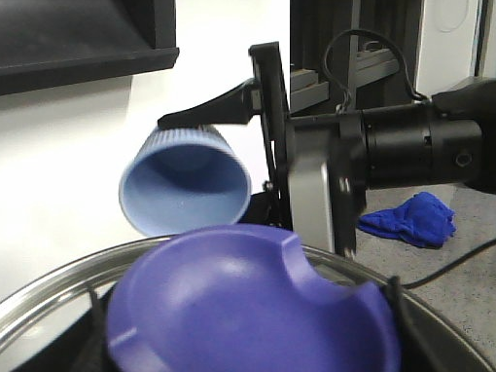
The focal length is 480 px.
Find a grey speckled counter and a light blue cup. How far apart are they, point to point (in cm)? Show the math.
Grey speckled counter: at (489, 288), depth ≈ 67.1 cm
Light blue cup: at (188, 186), depth ≈ 37.2 cm
Offset in the image plane ≈ 40.4 cm
Depth offset = 67.1 - 37.2 = 29.9 cm
Total distance = √(offset in the image plane² + depth offset²) = √(40.4² + 29.9²) = 50.3 cm
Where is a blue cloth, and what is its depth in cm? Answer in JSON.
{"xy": [411, 218], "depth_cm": 82.4}
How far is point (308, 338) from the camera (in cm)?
11.1
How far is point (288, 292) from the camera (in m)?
0.119
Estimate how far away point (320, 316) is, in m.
0.114
